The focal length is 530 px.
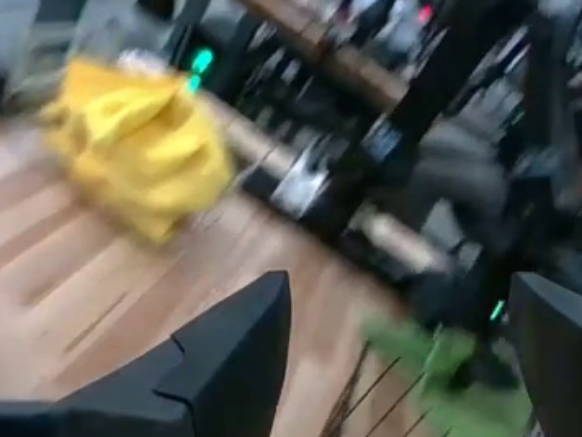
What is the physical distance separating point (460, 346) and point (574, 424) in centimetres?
53.3

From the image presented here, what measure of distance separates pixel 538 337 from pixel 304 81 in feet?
6.251

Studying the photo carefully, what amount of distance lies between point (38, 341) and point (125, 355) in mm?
67

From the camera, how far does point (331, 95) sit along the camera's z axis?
1.860 m

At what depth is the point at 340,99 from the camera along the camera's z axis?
1.838 m

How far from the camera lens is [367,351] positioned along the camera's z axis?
2.053 feet

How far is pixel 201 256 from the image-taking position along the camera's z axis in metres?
0.616

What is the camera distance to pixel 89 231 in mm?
561

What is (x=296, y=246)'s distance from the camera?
719 mm

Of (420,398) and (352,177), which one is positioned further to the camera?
(352,177)

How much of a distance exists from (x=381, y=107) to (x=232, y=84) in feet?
2.173

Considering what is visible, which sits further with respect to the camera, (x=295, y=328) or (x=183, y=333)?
(x=295, y=328)

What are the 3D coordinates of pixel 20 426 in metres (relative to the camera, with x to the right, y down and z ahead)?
(-0.017, 0.013, 0.036)

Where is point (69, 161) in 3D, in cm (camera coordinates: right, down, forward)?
(-24.0, -6.3, 61.2)

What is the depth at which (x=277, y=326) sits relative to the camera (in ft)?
0.300

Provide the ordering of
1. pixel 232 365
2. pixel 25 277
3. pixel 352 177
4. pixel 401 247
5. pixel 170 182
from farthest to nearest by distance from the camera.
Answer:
pixel 401 247, pixel 352 177, pixel 170 182, pixel 25 277, pixel 232 365

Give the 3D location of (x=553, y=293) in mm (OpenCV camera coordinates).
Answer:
(47, 13, 89)

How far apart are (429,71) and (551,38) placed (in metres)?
0.148

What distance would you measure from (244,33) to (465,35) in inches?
56.72

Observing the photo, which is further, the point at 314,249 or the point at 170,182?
the point at 314,249

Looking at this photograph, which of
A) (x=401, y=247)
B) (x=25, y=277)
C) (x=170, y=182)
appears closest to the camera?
(x=25, y=277)

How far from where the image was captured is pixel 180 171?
58.6 cm

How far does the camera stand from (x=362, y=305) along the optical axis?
27.11 inches
